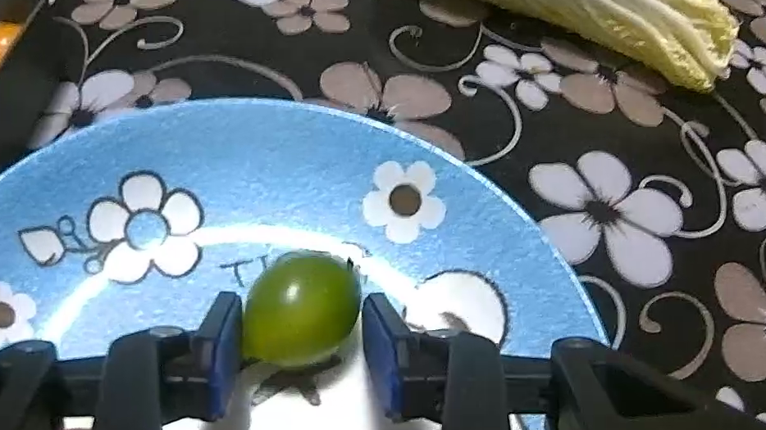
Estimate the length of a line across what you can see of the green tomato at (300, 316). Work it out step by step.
Real size ≈ 2.9 cm
Endpoints: (290, 369), (313, 250)
Size in pixels = √((313 - 290)² + (369 - 250)²) = 121 px
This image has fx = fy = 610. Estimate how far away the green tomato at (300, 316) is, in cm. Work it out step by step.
Depth = focal length · real size / size in pixels = 610 · 2.9 / 121 = 14.6 cm
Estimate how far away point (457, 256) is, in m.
0.187
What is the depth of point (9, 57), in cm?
21.0
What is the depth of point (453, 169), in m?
0.190
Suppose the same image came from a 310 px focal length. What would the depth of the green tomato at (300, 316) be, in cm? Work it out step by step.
Depth = focal length · real size / size in pixels = 310 · 2.9 / 121 = 7.4 cm
